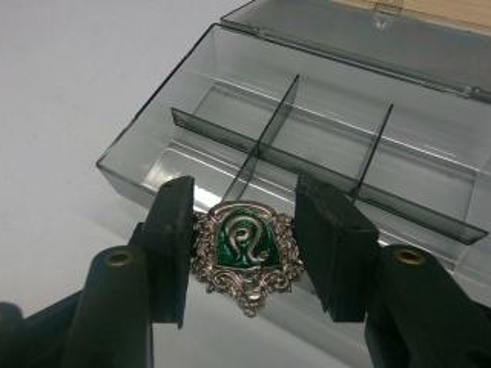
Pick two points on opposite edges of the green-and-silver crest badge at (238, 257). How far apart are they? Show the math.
Physical size ≈ 2.9 cm
Opposite edges: (195, 253), (302, 264)
Apparent size = sqrt((302 - 195)^2 + (264 - 253)^2) = 108 px
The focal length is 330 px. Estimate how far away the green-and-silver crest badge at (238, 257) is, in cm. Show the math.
Distance from the camera = focal length * physical size / apparent size = 330 * 2.9 / 108 = 8.9 cm
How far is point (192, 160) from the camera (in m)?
0.214
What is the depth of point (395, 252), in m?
0.068
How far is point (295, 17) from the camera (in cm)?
27.2
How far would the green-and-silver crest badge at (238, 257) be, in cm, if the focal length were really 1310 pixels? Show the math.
Distance from the camera = focal length * physical size / apparent size = 1310 * 2.9 / 108 = 35.2 cm
